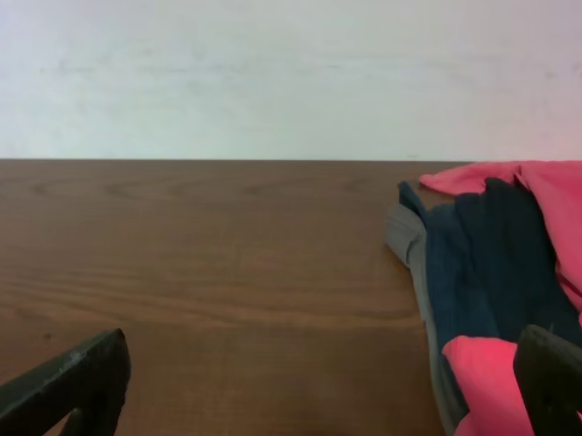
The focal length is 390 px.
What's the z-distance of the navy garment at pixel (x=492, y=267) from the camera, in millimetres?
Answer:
Its depth is about 340 mm.
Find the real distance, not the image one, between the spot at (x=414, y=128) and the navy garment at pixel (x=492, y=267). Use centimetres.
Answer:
I'd say 27.4 cm.
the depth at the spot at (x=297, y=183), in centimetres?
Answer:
About 54.7 cm from the camera.
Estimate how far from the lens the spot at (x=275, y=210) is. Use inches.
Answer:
Its depth is about 19.2 in.
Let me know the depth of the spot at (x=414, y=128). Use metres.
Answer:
The camera is 0.553 m from the spot at (x=414, y=128).
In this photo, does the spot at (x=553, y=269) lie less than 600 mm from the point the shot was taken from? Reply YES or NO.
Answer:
YES
